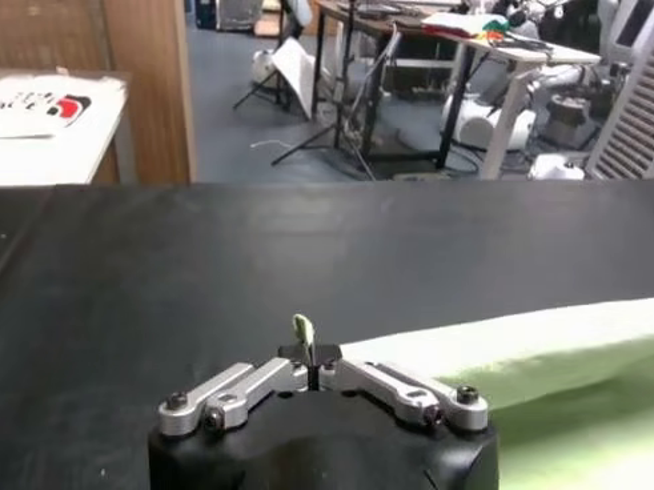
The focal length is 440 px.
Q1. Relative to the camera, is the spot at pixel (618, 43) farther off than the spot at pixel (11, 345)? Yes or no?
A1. Yes.

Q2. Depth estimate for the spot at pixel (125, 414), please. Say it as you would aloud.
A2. Twenty-nine centimetres.

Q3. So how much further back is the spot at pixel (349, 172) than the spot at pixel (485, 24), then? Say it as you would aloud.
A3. Seventy-three centimetres.

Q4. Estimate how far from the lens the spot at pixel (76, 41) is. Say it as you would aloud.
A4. One hundred twelve centimetres.

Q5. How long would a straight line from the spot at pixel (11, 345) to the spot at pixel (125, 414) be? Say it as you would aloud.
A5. Twelve centimetres.

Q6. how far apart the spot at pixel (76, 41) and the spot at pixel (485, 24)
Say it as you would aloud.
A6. One hundred forty-seven centimetres.

